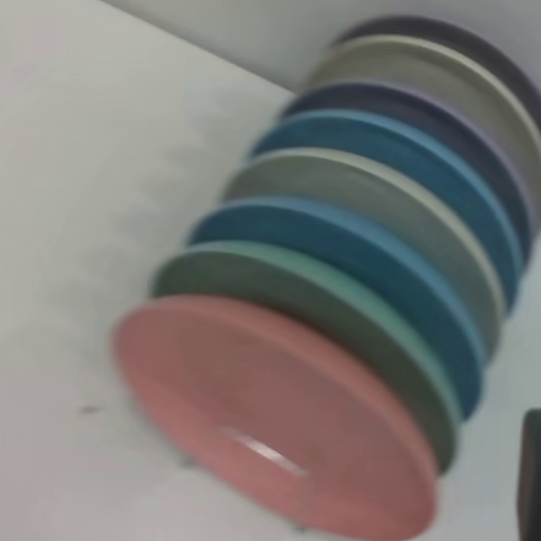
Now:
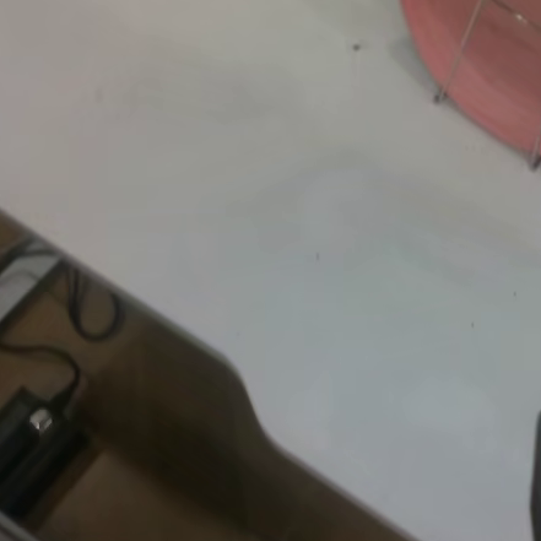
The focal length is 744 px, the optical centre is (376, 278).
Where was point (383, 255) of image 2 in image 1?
out of view
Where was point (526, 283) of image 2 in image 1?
out of view
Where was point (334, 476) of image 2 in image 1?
out of view
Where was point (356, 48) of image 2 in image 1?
[88, 411]
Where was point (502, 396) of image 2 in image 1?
out of view
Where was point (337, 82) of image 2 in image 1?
[68, 461]
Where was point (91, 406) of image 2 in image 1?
out of view
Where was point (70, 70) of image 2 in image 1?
out of view
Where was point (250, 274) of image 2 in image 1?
out of view
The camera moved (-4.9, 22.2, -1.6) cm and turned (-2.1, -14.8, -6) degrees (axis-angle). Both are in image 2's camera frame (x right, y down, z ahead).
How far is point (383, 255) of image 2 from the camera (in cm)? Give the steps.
Same point in image 1: out of view, so can't triangulate
Depth ≈ 47.4 cm
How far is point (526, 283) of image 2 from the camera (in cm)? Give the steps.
Same point in image 1: out of view, so can't triangulate
Depth ≈ 47.3 cm
